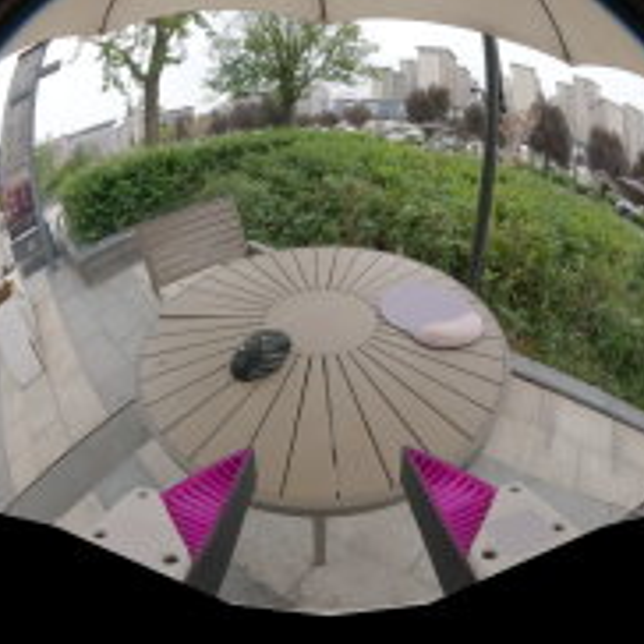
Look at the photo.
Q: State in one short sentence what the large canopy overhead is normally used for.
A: It is used to give shade from the sun or shelter from rain.
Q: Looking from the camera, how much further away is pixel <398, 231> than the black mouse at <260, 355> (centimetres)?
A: ~152.2 cm.
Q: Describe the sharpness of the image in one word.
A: Blurry
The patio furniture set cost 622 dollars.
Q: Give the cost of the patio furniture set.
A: 622 dollars
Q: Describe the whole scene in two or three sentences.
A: A round slatted table stands on a paved outdoor area, with a dark mouse-like object and a pale mat on top. A slatted seat and green hedges are behind it, with trees and tall buildings farther away. Two gripper fingers with bright magenta ribbed pads reach in from the bottom of the view.
